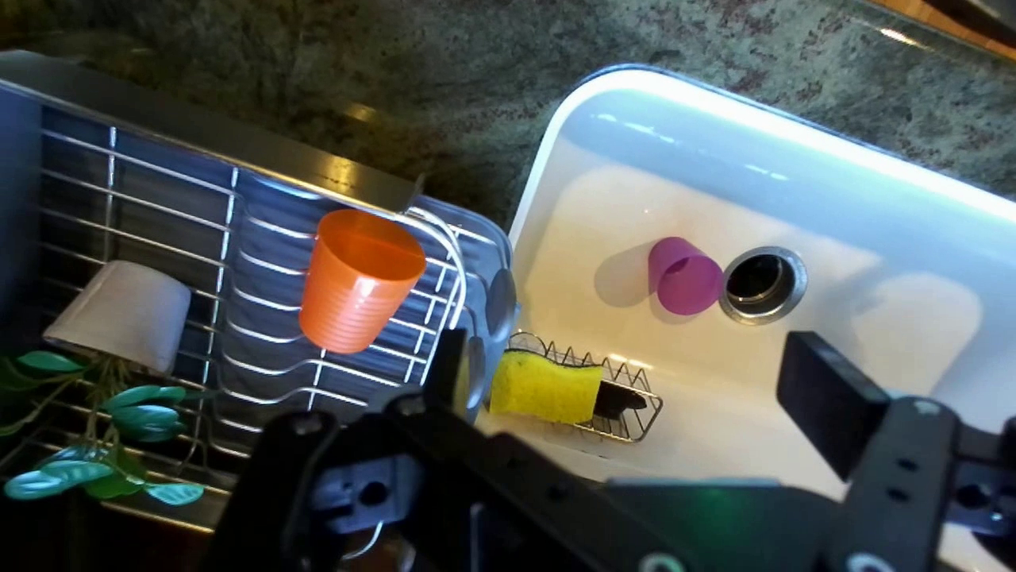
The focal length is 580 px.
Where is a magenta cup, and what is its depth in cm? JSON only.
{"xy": [690, 279], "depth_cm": 68.7}
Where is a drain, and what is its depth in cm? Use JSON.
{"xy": [763, 284], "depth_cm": 78.1}
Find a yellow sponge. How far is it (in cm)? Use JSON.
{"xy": [544, 389], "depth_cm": 63.3}
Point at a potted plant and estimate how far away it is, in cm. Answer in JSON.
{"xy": [136, 310], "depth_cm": 40.8}
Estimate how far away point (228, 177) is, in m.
0.425
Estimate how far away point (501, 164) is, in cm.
46.8
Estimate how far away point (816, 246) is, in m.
0.739
